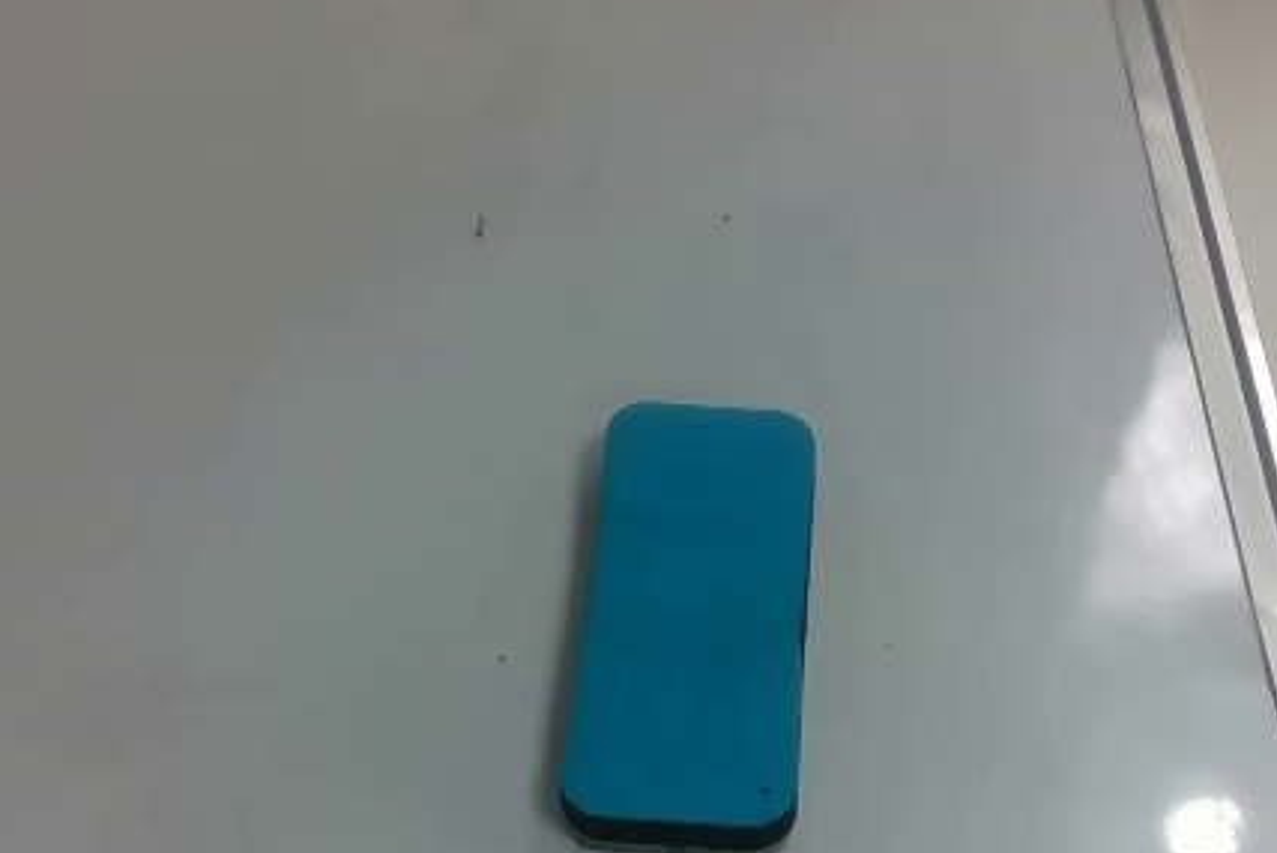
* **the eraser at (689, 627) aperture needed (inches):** 1.9
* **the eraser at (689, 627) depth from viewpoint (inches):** 15.6
